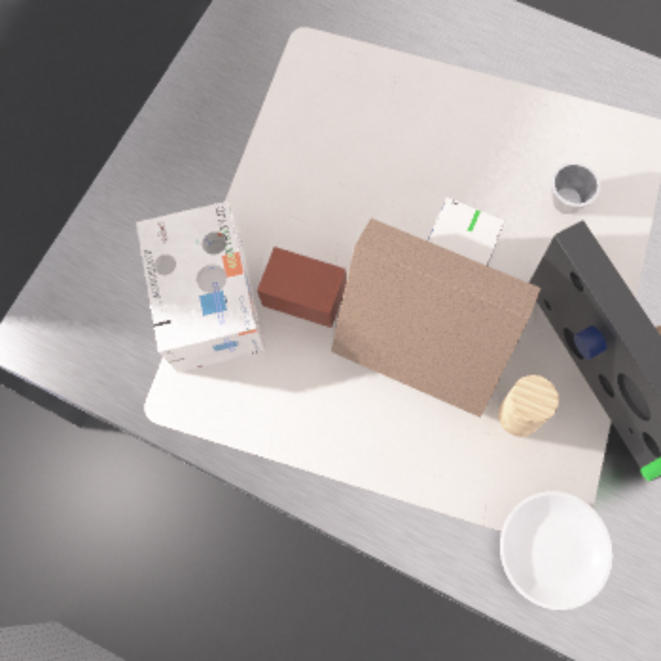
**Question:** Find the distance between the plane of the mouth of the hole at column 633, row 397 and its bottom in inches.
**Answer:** 0.2 inches.

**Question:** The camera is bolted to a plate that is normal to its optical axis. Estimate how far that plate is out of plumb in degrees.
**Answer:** 74°.

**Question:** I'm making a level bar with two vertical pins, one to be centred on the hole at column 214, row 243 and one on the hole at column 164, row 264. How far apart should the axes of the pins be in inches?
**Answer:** 1.8 inches.

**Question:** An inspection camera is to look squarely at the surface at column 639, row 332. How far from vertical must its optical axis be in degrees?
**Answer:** 0°.

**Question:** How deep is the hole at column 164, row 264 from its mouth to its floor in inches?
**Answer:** 0.5 inches.

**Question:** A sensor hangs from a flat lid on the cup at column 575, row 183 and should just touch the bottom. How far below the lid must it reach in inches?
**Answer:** 1.4 inches.

